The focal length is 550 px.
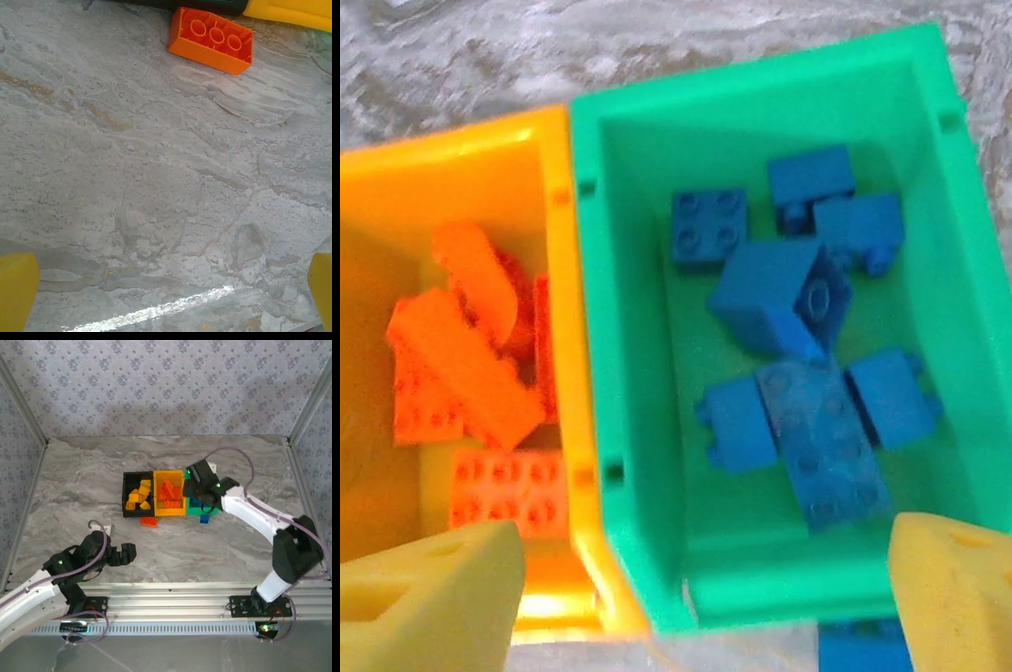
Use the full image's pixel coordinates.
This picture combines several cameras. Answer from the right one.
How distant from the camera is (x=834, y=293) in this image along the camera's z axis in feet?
0.641

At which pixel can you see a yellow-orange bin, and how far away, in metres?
(560, 266), 0.173 metres

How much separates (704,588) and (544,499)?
3.00 inches

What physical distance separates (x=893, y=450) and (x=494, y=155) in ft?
0.605

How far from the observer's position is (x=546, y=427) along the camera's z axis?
0.768 ft

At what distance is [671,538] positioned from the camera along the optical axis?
18.7cm

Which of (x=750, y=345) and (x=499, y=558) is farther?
(x=750, y=345)

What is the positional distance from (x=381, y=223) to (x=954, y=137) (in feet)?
0.698

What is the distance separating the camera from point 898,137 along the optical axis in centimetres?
18.5

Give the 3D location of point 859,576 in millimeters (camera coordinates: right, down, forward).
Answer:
(57, 74, 165)

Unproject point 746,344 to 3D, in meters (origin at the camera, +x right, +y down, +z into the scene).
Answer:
(0.029, 0.003, 0.222)

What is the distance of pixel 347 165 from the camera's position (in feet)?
0.659

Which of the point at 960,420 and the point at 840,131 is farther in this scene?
the point at 840,131

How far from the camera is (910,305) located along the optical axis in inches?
8.05

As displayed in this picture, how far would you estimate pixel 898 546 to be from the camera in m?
0.089

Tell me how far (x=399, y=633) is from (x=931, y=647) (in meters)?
0.071

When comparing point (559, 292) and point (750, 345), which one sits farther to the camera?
point (750, 345)

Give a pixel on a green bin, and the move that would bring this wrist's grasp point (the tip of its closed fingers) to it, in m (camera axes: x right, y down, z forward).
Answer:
(991,351), offset (0.080, -0.032, 0.050)

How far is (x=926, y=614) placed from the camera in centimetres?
7.8
